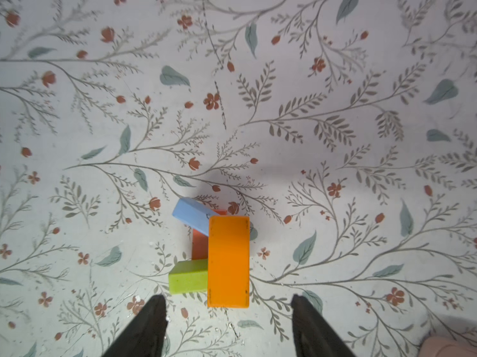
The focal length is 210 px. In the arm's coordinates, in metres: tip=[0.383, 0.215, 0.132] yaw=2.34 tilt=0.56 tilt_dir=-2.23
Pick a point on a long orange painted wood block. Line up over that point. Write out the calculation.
Long orange painted wood block: at (228, 262)
Going straight down, the gripper lands at: (233, 271)
Gap right in the picture ≈ -0.004 m
Gap up in the picture ≈ 0.005 m
Picture right, in the arm's axes = (cos(yaw), sin(yaw)) = (cos(2.34), sin(2.34)) = (-0.696, 0.718)
Picture up, in the arm's axes = (-sin(yaw), cos(yaw)) = (-0.718, -0.696)
Move = gap right · picture right + gap up · picture up = -0.004 · (-0.696, 0.718) + 0.005 · (-0.718, -0.696) = (-0.001, -0.006) m
Target = tip + move = (0.383, 0.215) + (-0.001, -0.006) = (0.382, 0.209) m
Length of the move = √((-0.001)² + (-0.006)²) = 0.006 m
Lined up already (within 0.02 m)? 0.006 < 0.02, so yes
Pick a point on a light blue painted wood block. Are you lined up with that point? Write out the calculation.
Light blue painted wood block: at (191, 215)
Going straight down, the gripper lands at: (233, 271)
Gap right in the picture ≈ -0.033 m
Gap up in the picture ≈ 0.035 m
Picture right, in the arm's axes = (cos(yaw), sin(yaw)) = (cos(2.34), sin(2.34)) = (-0.696, 0.718)
Picture up, in the arm's axes = (-sin(yaw), cos(yaw)) = (-0.718, -0.696)
Move = gap right · picture right + gap up · picture up = -0.033 · (-0.696, 0.718) + 0.035 · (-0.718, -0.696) = (-0.002, -0.048) m
Target = tip + move = (0.383, 0.215) + (-0.002, -0.048) = (0.381, 0.167) m
Length of the move = √((-0.002)² + (-0.048)²) = 0.048 m
Lined up (within 0.02 m)? 0.048 ≥ 0.02, so no
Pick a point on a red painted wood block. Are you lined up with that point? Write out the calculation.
Red painted wood block: at (199, 246)
Going straight down, the gripper lands at: (233, 271)
Gap right in the picture ≈ -0.033 m
Gap up in the picture ≈ 0.007 m
Picture right, in the arm's axes = (cos(yaw), sin(yaw)) = (cos(2.34), sin(2.34)) = (-0.696, 0.718)
Picture up, in the arm's axes = (-sin(yaw), cos(yaw)) = (-0.718, -0.696)
Move = gap right · picture right + gap up · picture up = -0.033 · (-0.696, 0.718) + 0.007 · (-0.718, -0.696) = (0.018, -0.029) m
Target = tip + move = (0.383, 0.215) + (0.018, -0.029) = (0.401, 0.186) m
Length of the move = √(0.018² + (-0.029)²) = 0.034 m
Lined up (within 0.02 m)? 0.034 ≥ 0.02, so no
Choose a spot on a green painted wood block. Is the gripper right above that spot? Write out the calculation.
Green painted wood block: at (188, 277)
Going straight down, the gripper lands at: (233, 271)
Gap right in the picture ≈ -0.035 m
Gap up in the picture ≈ -0.009 m
Picture right, in the arm's axes = (cos(yaw), sin(yaw)) = (cos(2.34), sin(2.34)) = (-0.696, 0.718)
Picture up, in the arm's axes = (-sin(yaw), cos(yaw)) = (-0.718, -0.696)
Move = gap right · picture right + gap up · picture up = -0.035 · (-0.696, 0.718) + (-0.009) · (-0.718, -0.696) = (0.031, -0.019) m
Target = tip + move = (0.383, 0.215) + (0.031, -0.019) = (0.414, 0.196) m
Length of the move = √(0.031² + (-0.019)²) = 0.036 m
Lined up (within 0.02 m)? 0.036 ≥ 0.02, so no
